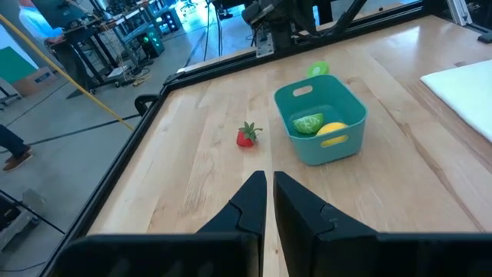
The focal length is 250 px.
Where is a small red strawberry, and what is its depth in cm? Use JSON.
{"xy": [247, 134], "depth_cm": 40.9}
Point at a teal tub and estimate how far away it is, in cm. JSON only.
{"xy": [330, 99], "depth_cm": 41.5}
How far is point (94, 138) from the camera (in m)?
2.673
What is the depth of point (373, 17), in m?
0.649
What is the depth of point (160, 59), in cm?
430.9
